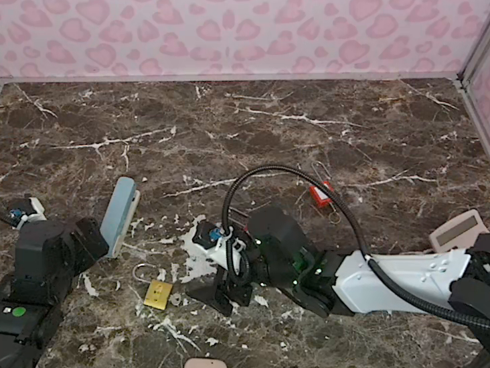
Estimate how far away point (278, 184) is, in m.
1.038
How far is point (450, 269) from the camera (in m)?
0.513
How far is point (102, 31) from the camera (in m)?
1.160
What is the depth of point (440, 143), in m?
1.104
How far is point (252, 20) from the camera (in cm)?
114.5
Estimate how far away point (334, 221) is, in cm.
98.2
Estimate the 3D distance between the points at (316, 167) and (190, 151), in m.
0.273
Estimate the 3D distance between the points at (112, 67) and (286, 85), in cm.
43.3
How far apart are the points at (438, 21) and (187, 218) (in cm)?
72.4
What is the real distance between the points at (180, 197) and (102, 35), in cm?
42.6
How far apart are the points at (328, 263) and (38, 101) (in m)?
0.798
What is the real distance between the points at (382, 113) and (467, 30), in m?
0.276
